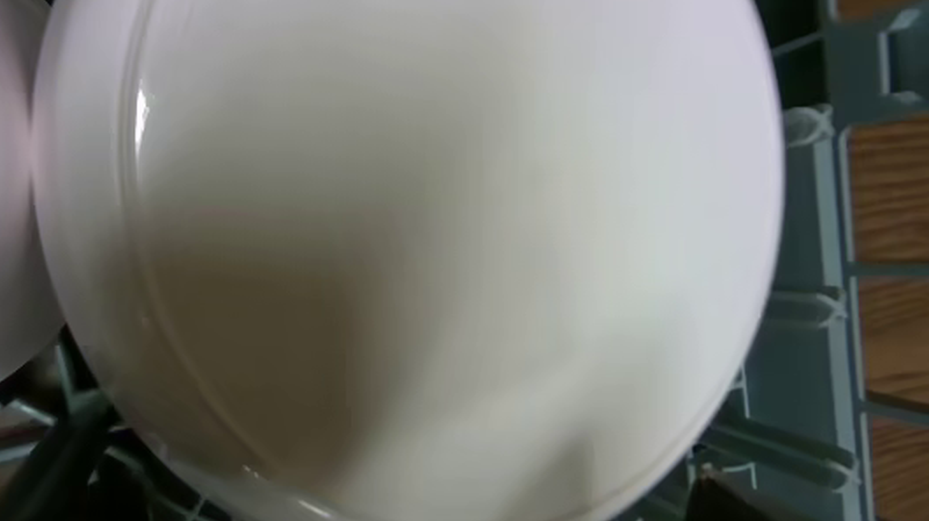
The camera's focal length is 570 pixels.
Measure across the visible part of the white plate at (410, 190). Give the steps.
Actual span ≈ 15.8 cm
Opposite edges: (53, 274), (770, 274)
Span in pixels = 770 − 53 = 717 px
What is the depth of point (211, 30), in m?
0.09
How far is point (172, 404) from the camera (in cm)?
9.9
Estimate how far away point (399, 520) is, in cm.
11.2
